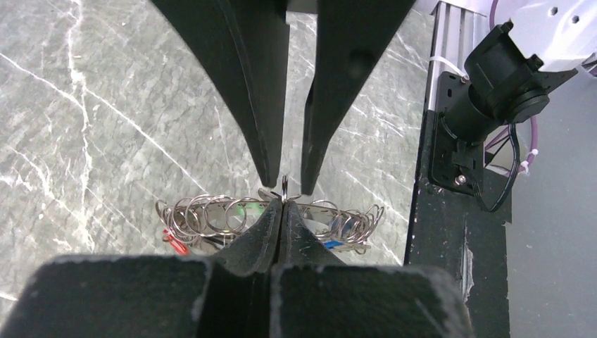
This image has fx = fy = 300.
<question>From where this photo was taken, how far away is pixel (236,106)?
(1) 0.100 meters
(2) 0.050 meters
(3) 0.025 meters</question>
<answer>(1) 0.100 meters</answer>
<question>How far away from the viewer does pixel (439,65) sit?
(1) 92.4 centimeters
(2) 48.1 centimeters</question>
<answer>(2) 48.1 centimeters</answer>
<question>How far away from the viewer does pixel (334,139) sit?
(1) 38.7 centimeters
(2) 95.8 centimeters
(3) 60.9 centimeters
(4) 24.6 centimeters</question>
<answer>(1) 38.7 centimeters</answer>
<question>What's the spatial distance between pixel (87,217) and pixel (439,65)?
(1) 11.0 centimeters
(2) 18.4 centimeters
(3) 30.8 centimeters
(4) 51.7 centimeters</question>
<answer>(4) 51.7 centimeters</answer>
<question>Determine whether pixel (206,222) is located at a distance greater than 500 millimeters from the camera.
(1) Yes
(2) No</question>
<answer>(2) No</answer>
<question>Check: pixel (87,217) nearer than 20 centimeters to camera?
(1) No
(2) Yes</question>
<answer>(1) No</answer>
